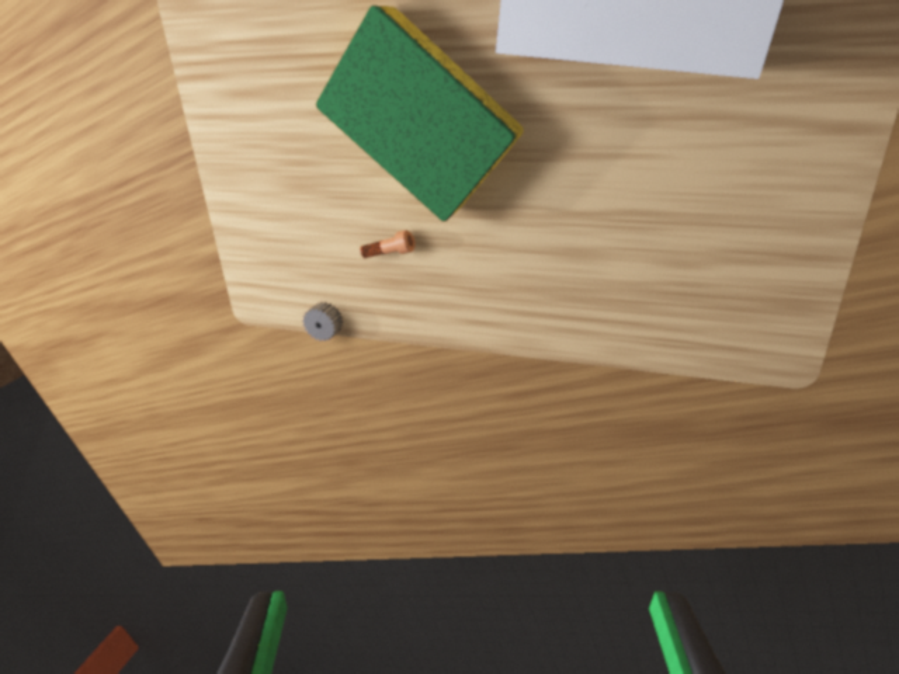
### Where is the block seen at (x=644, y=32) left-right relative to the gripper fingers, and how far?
Around 8.3 centimeters right.

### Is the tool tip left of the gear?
no

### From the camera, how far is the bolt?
The depth is 38.8 centimeters.

